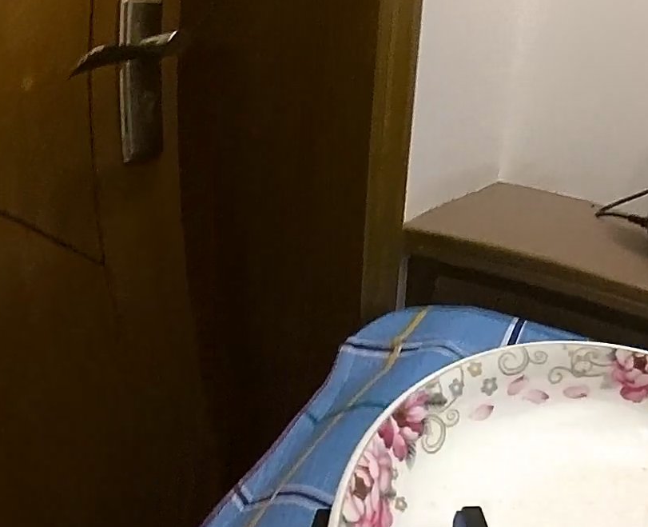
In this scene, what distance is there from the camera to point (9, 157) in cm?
32.5

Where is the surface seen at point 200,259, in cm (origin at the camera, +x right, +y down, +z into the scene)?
(-12.8, -0.8, 50.6)

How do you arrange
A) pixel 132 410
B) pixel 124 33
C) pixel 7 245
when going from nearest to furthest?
pixel 7 245 < pixel 124 33 < pixel 132 410

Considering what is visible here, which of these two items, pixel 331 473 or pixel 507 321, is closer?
pixel 331 473

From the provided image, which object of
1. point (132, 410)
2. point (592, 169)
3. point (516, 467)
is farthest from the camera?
point (592, 169)

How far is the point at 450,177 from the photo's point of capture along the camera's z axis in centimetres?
57.0

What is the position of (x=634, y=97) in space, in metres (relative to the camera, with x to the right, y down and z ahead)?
(0.465, -0.298, 0.641)

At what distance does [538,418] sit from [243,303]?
1.225 feet

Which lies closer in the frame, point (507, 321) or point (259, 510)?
point (259, 510)

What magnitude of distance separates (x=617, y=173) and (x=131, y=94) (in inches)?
27.18

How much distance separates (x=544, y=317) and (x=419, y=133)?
0.209 m

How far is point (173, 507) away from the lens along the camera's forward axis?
1.760 feet

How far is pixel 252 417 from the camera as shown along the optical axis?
53.8 cm

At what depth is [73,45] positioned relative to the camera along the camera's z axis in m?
0.349

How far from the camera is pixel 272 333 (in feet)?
1.583

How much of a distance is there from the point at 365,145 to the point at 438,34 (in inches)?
6.39

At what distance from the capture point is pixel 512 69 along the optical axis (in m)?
0.713

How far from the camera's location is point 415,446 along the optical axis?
0.131 meters

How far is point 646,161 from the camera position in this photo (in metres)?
0.656

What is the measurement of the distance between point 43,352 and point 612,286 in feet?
1.627

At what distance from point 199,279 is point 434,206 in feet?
0.875

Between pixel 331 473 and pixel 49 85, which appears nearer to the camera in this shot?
pixel 331 473

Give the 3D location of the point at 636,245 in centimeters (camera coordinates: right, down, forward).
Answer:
(35.8, -4.1, 49.5)
